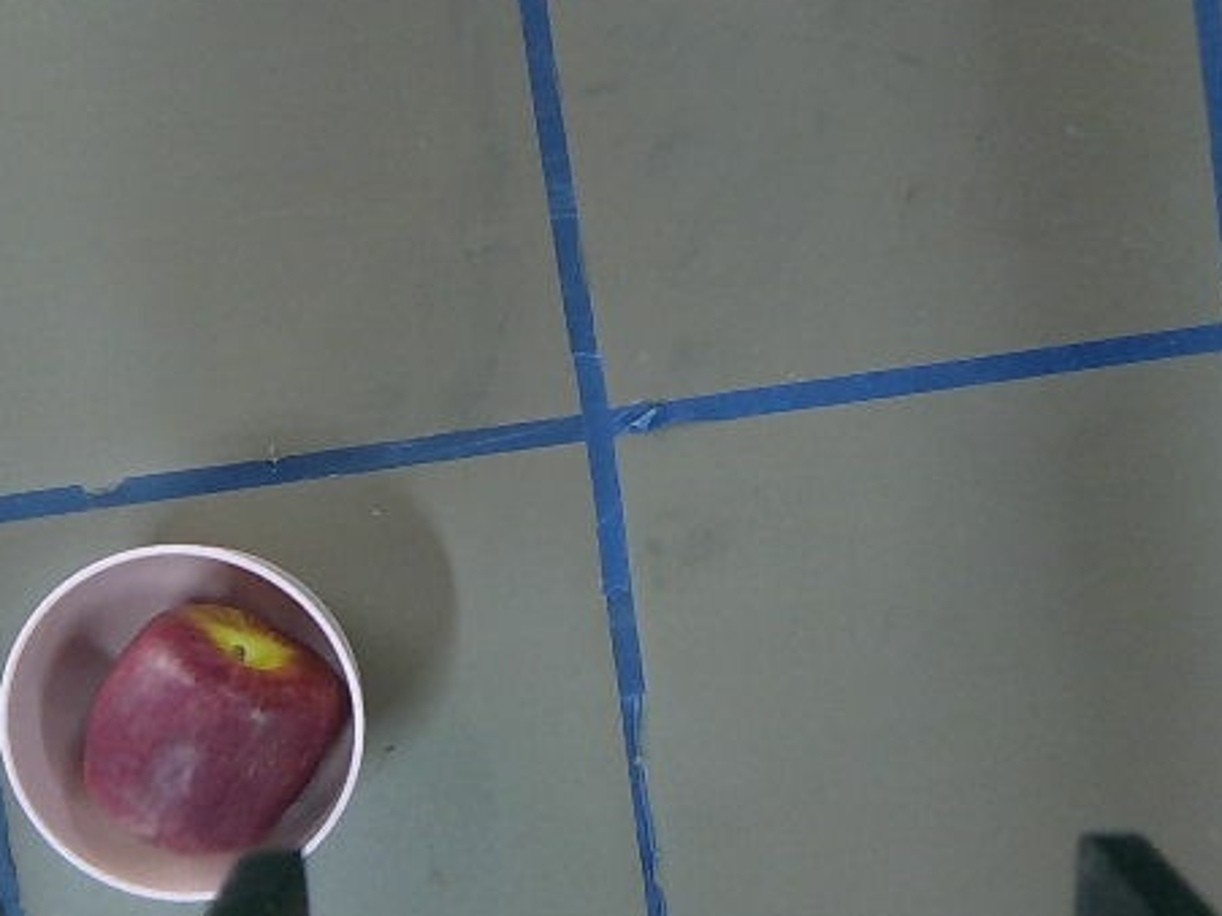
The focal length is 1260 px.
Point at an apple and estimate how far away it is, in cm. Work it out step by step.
Pixel: (215, 719)
Endpoints: (142, 835), (270, 627)
Apparent span = √((270 - 142)² + (835 - 627)²) = 244 px
Physical span ≈ 7.7 cm
Depth = focal length × physical span / apparent span = 1260 × 7.7 / 244 = 39.8 cm
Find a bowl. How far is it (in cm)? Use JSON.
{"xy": [77, 632], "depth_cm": 42.8}
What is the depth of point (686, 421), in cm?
45.2
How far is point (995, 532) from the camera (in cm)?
45.4
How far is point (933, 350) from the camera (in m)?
0.449
